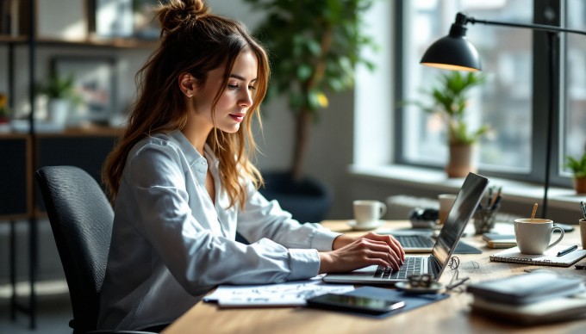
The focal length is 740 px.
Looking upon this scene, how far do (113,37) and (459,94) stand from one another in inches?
74.2

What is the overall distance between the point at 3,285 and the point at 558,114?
9.95ft

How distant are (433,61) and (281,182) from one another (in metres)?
2.49

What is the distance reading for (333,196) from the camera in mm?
4348

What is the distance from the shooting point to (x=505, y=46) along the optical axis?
140 inches

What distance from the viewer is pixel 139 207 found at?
1581mm

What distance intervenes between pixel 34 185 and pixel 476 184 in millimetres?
2646

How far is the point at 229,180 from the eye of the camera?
1.99 m

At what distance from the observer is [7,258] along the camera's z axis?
13.5 feet

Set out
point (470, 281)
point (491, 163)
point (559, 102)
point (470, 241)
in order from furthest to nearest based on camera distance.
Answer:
point (491, 163)
point (559, 102)
point (470, 241)
point (470, 281)

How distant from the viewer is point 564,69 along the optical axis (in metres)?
3.13

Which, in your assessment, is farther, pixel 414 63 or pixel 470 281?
pixel 414 63

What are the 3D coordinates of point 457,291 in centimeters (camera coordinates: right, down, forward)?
(32, 24, 142)

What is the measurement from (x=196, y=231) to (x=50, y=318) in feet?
7.93

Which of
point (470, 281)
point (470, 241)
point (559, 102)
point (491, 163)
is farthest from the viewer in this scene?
point (491, 163)

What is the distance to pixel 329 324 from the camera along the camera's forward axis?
122 cm

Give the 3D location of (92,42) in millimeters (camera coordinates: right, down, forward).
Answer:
(-1056, -656, 3908)

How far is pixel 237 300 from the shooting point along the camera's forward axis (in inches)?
52.9

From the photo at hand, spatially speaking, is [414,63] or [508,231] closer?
[508,231]

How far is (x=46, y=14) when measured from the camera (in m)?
4.07

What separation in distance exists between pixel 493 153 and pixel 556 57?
709mm

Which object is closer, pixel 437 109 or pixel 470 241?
pixel 470 241

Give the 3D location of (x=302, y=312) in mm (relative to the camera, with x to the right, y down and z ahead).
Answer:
(17, 254, 1298)
